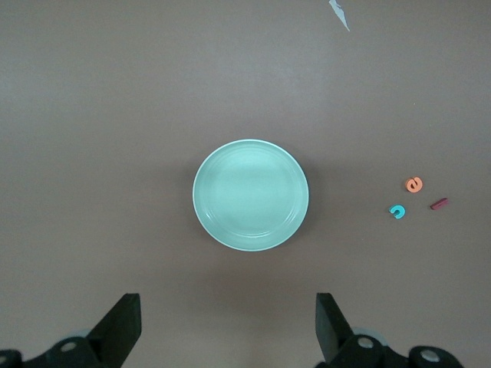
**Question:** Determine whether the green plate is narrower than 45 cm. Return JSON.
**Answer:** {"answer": true}

